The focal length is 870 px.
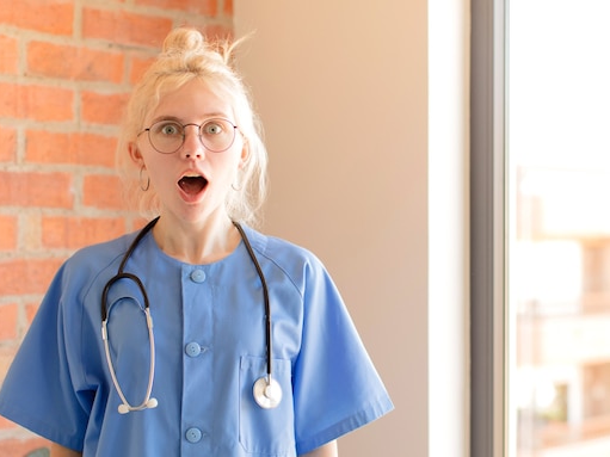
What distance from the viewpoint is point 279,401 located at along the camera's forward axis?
1332 mm

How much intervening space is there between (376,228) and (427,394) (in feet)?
1.18

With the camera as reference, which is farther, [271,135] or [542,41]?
[271,135]

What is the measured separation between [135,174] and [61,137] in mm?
562

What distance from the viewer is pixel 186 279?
1.35m

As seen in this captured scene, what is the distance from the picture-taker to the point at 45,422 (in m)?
1.38

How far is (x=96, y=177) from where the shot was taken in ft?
6.70

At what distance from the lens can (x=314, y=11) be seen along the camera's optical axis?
2044mm

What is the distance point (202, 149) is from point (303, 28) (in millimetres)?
864

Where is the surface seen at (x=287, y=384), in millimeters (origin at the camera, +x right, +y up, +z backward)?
(-28, -242, -1352)

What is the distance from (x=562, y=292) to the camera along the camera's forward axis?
171 cm

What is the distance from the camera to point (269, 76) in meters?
2.21

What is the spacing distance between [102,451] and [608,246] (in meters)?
0.96

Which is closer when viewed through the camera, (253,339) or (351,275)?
(253,339)

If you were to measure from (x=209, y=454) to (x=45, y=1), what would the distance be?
3.90 ft

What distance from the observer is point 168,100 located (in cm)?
133

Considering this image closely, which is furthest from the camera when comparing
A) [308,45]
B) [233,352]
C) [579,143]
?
[308,45]

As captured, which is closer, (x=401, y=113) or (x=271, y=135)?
(x=401, y=113)

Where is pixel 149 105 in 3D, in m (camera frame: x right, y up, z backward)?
(-0.24, 0.19, -1.36)

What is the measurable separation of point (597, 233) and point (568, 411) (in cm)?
35

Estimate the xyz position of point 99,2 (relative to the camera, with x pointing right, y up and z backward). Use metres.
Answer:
(-0.49, 0.53, -2.06)

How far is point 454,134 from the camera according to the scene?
1787mm

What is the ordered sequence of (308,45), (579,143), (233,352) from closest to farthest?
(233,352) → (579,143) → (308,45)
